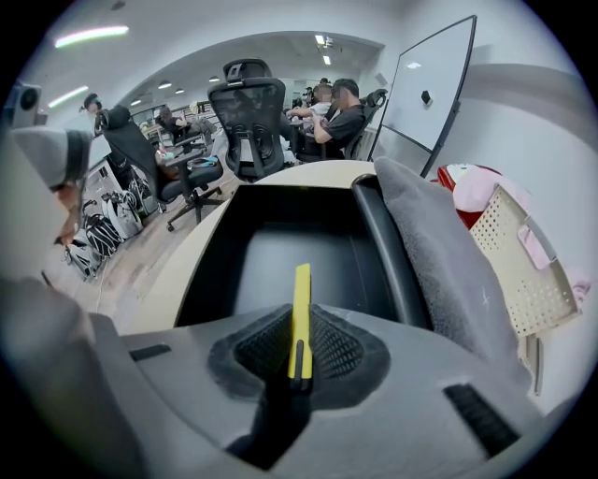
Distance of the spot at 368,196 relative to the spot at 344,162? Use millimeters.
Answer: 313 millimeters
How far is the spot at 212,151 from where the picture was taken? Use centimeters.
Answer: 91.5 centimeters
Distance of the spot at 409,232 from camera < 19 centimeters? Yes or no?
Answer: yes
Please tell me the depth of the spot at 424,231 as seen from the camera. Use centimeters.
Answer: 7.4 centimeters
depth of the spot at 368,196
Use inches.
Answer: 4.7 inches
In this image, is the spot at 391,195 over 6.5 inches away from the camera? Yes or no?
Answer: no
